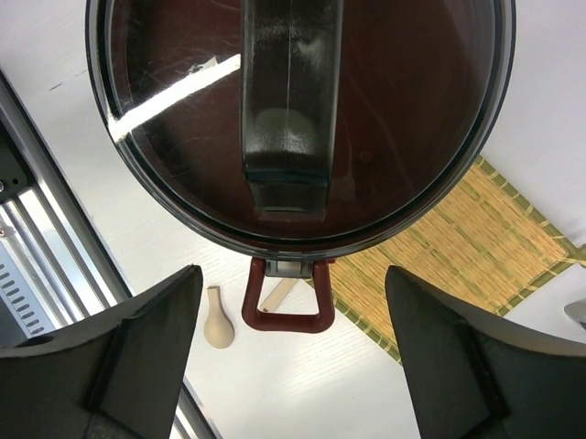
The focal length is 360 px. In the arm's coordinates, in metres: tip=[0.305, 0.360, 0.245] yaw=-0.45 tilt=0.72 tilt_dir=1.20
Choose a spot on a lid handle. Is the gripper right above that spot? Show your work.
Lid handle: at (291, 36)
Going straight down, the gripper lands at: (292, 270)
Gap right in the image ≈ 0.005 m
Gap up in the image ≈ 0.071 m
Image right, in the arm's axes = (cos(yaw), sin(yaw)) = (cos(-0.45), sin(-0.45)) = (0.900, -0.435)
Image up, in the arm's axes = (-sin(yaw), cos(yaw)) = (0.435, 0.900)
Move = gap right × image right + gap up × image up = 0.005 × (0.900, -0.435) + 0.071 × (0.435, 0.900) = (0.035, 0.062) m
Goal = tip + move = (0.305, 0.360) + (0.035, 0.062) = (0.340, 0.422) m
Length of the move = √(0.035² + 0.062²) = 0.071 m
Lined up (within 0.02 m)? 0.071 ≥ 0.02, so no
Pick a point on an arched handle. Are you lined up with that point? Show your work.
Arched handle: at (271, 324)
Going straight down, the gripper lands at: (292, 270)
Gap right in the image ≈ -0.008 m
Gap up in the image ≈ -0.020 m
Image right, in the arm's axes = (cos(yaw), sin(yaw)) = (cos(-0.45), sin(-0.45)) = (0.900, -0.435)
Image up, in the arm's axes = (-sin(yaw), cos(yaw)) = (0.435, 0.900)
Move = gap right × image right + gap up × image up = -0.008 × (0.900, -0.435) + (-0.020) × (0.435, 0.900) = (-0.016, -0.015) m
Goal = tip + move = (0.305, 0.360) + (-0.016, -0.015) = (0.289, 0.345) m
Length of the move = √((-0.016)² + (-0.015)²) = 0.022 m
Lined up (within 0.02 m)? 0.022 ≥ 0.02, so no
